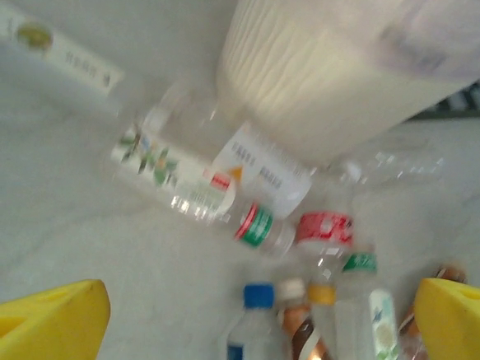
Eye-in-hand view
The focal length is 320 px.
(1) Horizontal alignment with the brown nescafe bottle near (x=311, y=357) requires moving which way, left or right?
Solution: right
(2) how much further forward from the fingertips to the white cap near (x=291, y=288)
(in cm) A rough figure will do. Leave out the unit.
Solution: 18
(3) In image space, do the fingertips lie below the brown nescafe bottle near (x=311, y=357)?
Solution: no
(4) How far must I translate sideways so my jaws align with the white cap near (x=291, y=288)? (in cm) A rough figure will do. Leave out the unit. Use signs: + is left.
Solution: -3
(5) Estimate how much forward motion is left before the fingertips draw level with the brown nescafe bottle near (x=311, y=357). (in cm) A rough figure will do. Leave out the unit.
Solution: 13
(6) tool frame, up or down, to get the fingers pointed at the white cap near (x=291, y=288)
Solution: down
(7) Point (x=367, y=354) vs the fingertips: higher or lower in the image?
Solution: lower
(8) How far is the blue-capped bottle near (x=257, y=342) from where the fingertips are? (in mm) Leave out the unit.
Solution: 228
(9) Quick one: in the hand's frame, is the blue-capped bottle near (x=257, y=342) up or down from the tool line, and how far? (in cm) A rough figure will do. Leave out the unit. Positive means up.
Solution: -19
